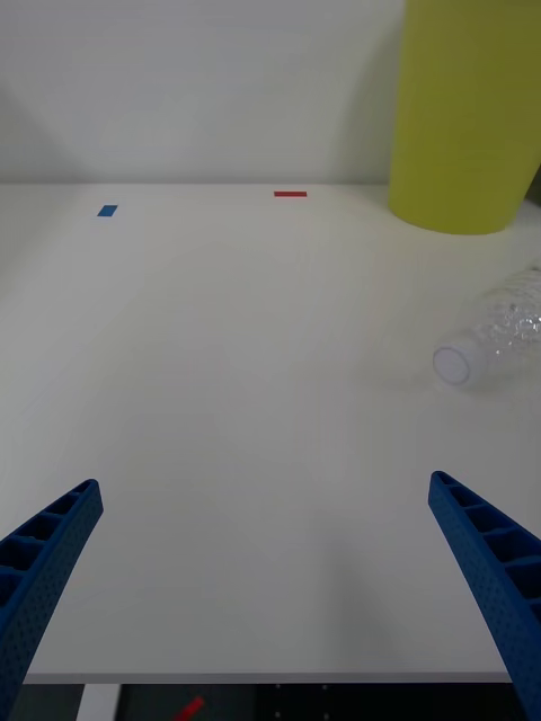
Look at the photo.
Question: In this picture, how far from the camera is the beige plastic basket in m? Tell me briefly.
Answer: No beige plastic basket in view, so I can't say.

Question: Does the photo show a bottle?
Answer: Yes.

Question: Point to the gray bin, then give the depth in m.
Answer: I don't see any gray bin in this image.

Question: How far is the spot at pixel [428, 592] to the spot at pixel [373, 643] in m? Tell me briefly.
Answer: Straight-line distance, the spot at pixel [428, 592] to the spot at pixel [373, 643]: 0.039 m.

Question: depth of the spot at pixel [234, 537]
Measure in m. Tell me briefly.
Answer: Looking through the camera, the spot at pixel [234, 537] is about 0.245 m away.

